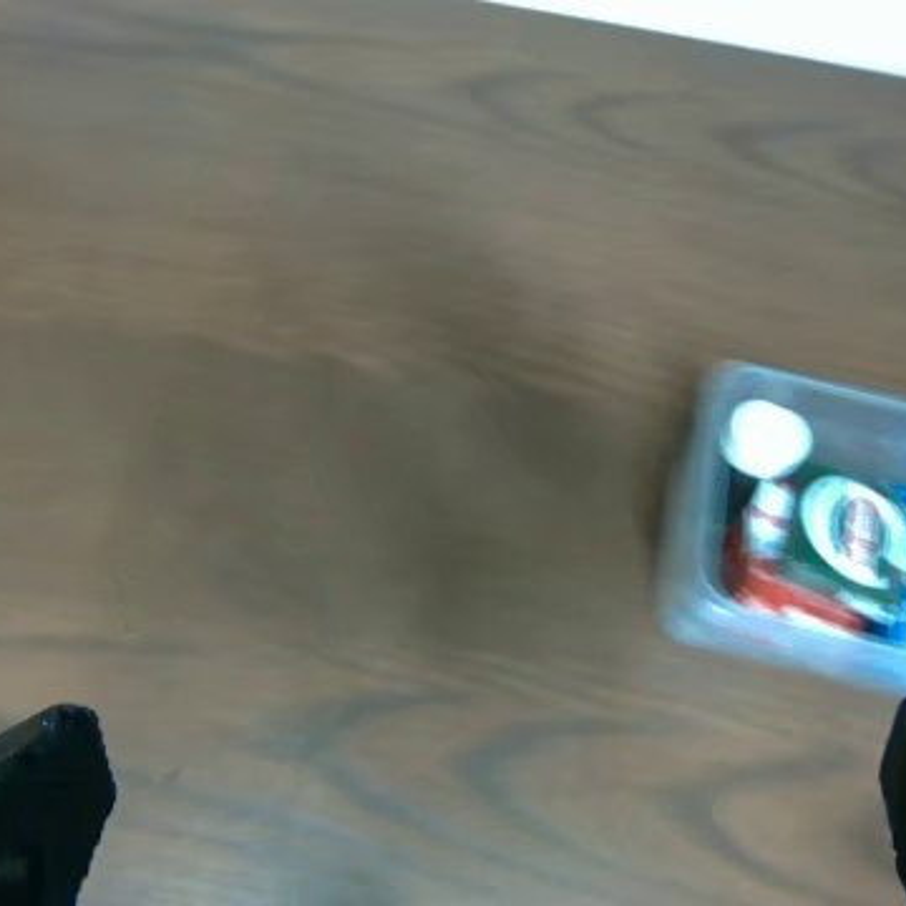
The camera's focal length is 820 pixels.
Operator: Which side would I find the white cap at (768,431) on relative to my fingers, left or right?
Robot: The answer is right.
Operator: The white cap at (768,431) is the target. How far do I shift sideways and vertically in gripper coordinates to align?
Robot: Shift 14.4 cm to the right and 9.5 cm down.
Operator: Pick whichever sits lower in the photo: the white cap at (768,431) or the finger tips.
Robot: In the photo, the finger tips appear lower than the white cap at (768,431).
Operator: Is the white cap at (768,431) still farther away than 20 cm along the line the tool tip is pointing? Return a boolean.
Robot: true
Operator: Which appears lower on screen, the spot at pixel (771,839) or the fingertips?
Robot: The spot at pixel (771,839) is lower in the 2D image.
